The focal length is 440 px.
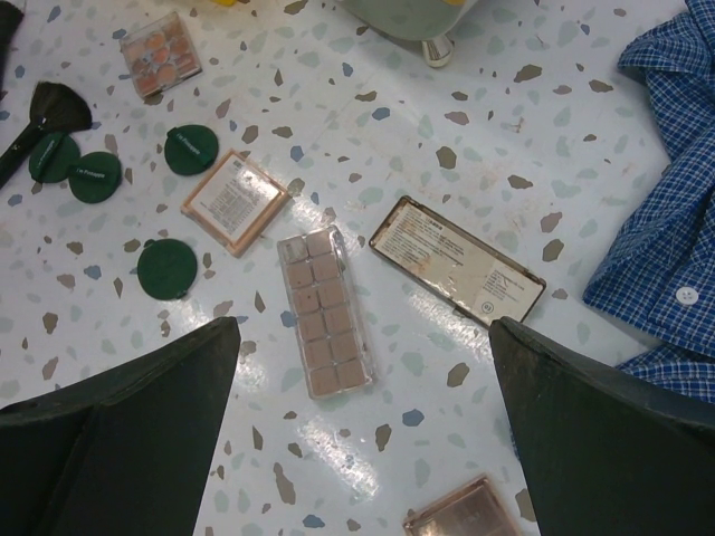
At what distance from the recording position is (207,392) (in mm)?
121

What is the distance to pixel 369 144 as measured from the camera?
14.87 inches

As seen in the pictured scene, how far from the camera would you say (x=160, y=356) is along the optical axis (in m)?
0.104

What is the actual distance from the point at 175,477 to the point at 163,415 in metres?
0.017

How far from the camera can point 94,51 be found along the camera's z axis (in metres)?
0.447

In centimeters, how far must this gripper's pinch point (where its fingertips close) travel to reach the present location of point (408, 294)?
19.8

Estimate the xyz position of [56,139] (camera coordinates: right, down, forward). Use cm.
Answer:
(-29.7, -13.0, 41.5)

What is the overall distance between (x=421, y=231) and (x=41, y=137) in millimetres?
384

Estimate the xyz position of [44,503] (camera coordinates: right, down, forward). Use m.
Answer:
(-0.047, 0.033, 0.063)

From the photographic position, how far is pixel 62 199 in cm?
41.2

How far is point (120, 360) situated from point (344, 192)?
236mm

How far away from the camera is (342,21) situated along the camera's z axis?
0.411m

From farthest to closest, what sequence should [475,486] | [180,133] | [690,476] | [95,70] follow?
[95,70] → [180,133] → [475,486] → [690,476]

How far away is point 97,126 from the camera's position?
1.393 ft

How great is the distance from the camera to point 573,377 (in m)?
0.091

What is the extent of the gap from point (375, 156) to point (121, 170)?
24.1 cm

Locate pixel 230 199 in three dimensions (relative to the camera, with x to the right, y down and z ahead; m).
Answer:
(-0.115, -0.064, 0.373)

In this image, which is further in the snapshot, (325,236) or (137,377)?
(325,236)

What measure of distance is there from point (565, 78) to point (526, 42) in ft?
0.157

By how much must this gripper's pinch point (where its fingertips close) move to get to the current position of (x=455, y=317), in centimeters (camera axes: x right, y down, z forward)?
(6.9, 1.5, 18.6)

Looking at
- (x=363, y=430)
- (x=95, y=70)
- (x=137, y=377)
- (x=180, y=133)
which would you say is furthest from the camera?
(x=95, y=70)

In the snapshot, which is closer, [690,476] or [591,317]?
[690,476]

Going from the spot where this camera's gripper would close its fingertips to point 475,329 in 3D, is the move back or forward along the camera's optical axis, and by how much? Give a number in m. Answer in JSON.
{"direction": "forward", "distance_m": 0.182}

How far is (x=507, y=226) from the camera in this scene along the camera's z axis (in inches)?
13.57

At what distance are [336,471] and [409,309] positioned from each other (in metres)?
0.132

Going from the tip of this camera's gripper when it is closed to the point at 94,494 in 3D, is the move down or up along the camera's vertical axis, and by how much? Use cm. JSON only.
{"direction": "down", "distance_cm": 1.9}

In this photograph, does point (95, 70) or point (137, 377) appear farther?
point (95, 70)
